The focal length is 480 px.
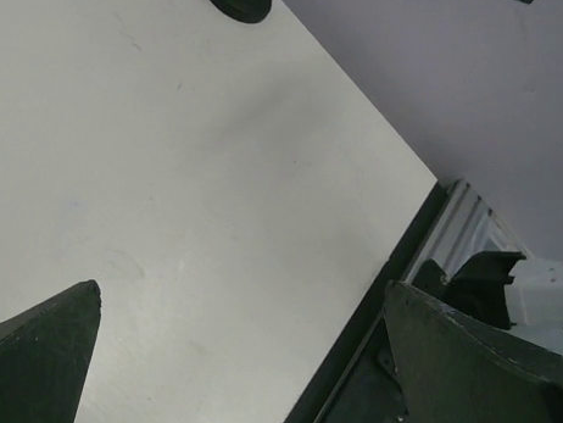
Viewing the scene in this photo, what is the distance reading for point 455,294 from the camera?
546mm

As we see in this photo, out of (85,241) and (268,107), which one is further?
(268,107)

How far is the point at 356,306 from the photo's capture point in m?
0.592

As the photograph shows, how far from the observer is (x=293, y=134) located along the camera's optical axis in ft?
2.137

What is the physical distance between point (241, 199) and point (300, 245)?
91 millimetres

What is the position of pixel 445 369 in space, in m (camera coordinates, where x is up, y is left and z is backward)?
(-0.035, -0.036, -0.106)

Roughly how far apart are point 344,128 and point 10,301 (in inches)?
19.79

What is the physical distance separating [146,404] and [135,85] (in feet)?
1.126

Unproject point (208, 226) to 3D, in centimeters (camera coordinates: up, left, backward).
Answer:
(-1.6, 8.0, -51.9)

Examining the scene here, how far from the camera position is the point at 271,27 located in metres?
0.719

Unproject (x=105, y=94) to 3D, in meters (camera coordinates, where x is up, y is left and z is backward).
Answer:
(0.127, 0.192, -0.513)

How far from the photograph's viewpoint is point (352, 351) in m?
0.562

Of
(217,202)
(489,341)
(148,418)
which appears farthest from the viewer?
(217,202)

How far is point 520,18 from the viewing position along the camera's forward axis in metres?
0.668

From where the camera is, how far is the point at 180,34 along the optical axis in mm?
612

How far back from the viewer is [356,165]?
69.9 cm

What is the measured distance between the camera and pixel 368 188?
693 millimetres

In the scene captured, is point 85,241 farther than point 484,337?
Yes

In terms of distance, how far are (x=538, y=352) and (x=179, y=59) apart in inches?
22.52

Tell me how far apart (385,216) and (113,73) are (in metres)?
0.405

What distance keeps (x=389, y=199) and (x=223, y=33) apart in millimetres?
329

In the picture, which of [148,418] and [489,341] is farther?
[148,418]

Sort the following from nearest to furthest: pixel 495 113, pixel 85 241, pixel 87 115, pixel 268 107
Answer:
pixel 85 241
pixel 87 115
pixel 268 107
pixel 495 113
